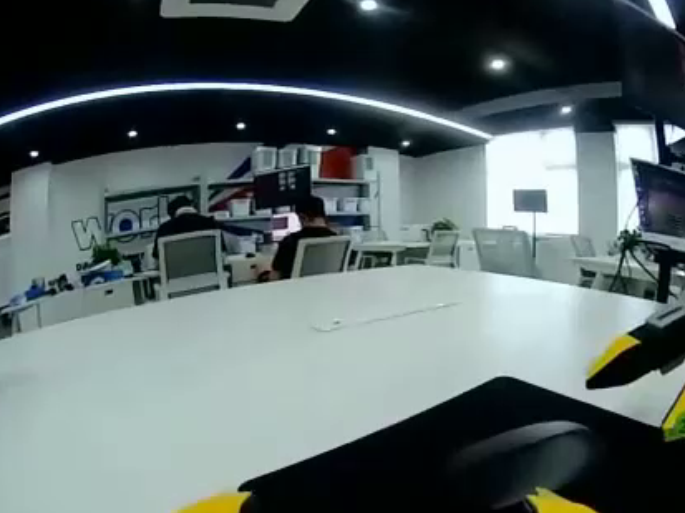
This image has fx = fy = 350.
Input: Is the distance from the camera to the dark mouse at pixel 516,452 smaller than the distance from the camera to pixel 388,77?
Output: yes
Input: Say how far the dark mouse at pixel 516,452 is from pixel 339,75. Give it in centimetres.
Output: 433.8 centimetres
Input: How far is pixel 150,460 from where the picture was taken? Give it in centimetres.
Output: 18.5 centimetres
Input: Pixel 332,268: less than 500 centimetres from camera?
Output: yes
